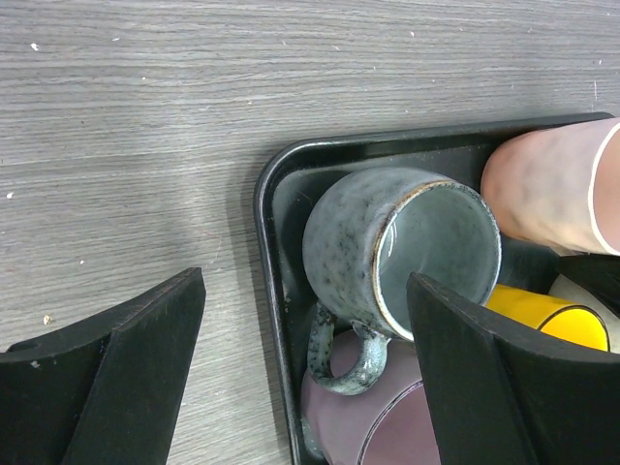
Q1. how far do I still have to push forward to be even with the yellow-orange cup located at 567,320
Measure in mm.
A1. The yellow-orange cup located at 567,320: 23 millimeters.

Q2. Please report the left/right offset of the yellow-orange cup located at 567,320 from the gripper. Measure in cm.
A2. Just about 15.8 centimeters to the right.

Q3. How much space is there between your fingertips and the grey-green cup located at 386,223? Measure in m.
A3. 0.044 meters from the fingertips.

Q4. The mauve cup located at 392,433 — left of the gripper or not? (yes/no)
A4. No

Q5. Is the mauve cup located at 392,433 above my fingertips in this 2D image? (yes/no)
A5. No.

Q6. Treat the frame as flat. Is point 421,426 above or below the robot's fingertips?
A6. In the frame, point 421,426 is below the robot's fingertips.

